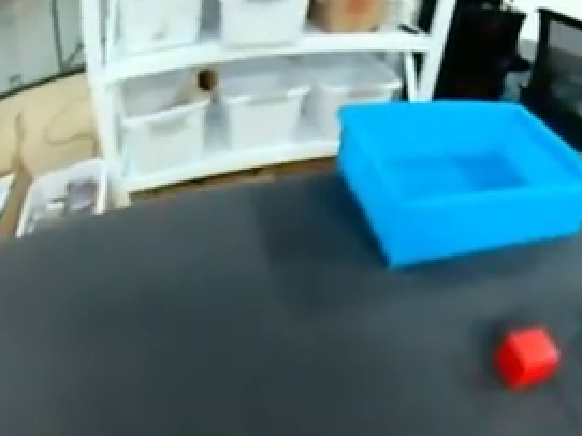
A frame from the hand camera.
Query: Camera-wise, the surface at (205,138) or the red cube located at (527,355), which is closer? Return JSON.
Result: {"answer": "red cube located at (527,355)"}
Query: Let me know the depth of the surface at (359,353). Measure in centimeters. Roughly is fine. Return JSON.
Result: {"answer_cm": 31}
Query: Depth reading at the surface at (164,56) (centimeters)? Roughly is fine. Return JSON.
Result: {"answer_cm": 128}
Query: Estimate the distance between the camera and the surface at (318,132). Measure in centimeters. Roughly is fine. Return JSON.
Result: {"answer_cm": 166}
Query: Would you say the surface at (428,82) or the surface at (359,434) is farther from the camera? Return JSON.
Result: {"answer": "surface at (428,82)"}
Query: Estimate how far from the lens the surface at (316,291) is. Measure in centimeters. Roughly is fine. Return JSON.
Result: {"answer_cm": 35}
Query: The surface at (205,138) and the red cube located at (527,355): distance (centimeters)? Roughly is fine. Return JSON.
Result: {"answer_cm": 141}
